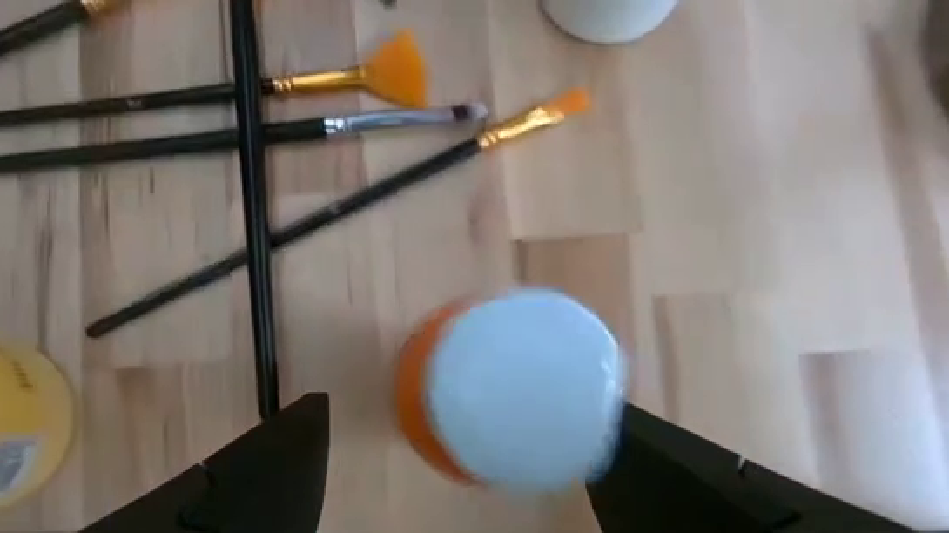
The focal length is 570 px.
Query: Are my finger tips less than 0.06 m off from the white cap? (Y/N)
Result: Y
